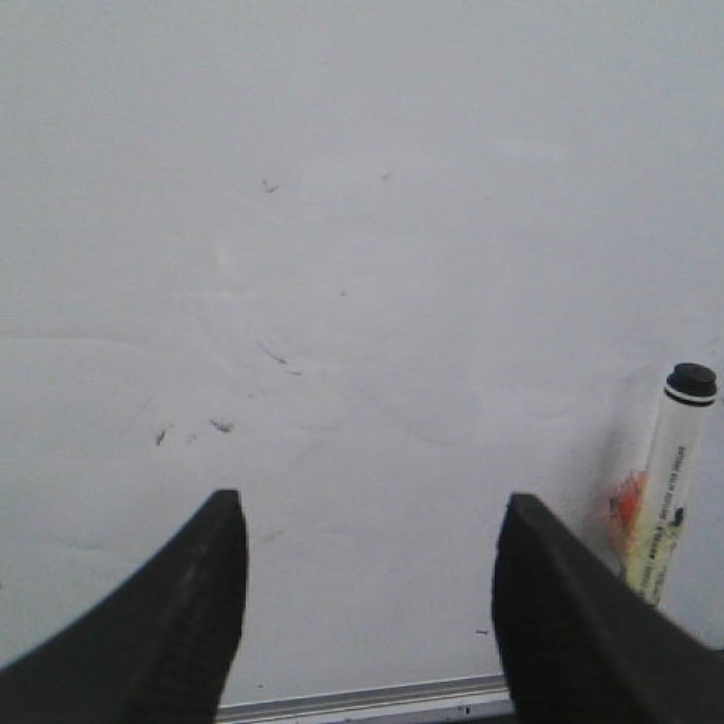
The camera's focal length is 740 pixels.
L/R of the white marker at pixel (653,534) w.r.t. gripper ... right
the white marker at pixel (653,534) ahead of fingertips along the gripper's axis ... 0.12 m
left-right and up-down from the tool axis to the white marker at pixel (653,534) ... 0.10 m to the right; 0.08 m down
